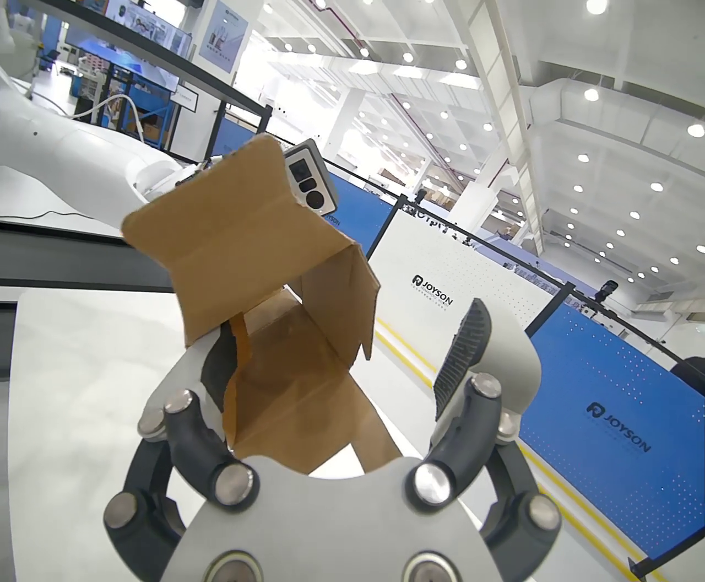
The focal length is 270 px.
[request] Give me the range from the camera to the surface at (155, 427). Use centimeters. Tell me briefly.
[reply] The surface at (155, 427) lies at roughly 7.6 cm from the camera.
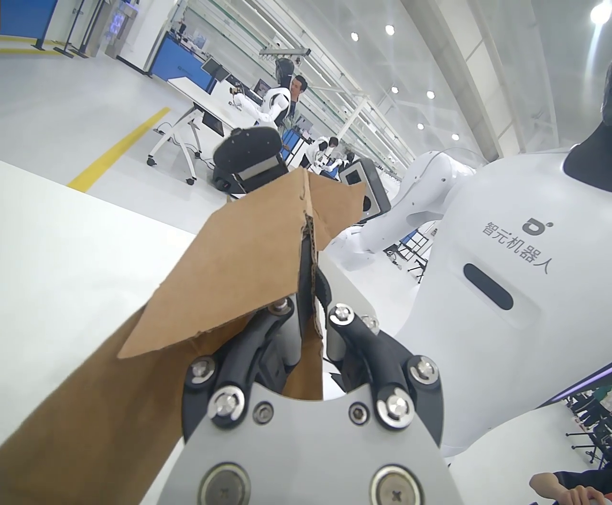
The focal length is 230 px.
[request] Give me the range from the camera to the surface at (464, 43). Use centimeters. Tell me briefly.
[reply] The surface at (464, 43) lies at roughly 368.7 cm from the camera.
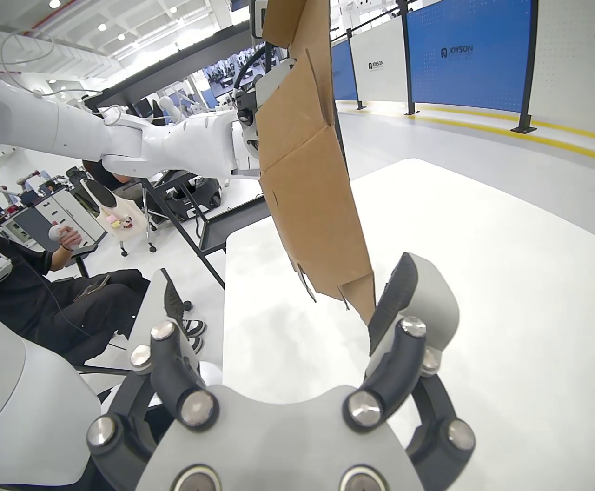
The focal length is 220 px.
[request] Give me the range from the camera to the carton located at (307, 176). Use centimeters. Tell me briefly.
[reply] The carton located at (307, 176) lies at roughly 14.5 cm from the camera.
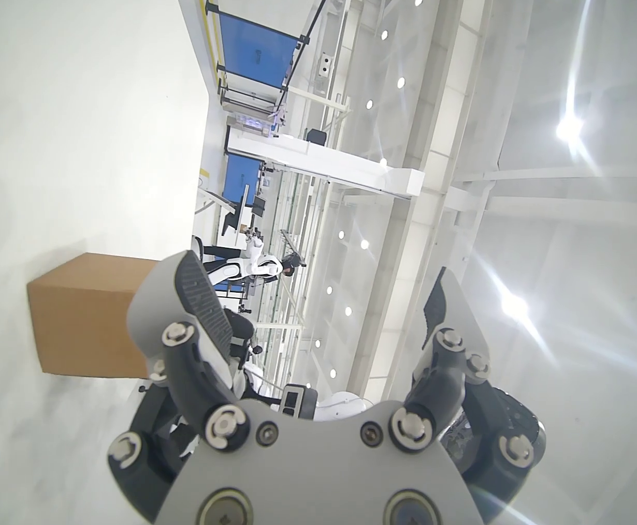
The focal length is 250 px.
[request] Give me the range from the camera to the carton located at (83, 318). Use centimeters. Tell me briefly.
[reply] The carton located at (83, 318) lies at roughly 16.2 cm from the camera.
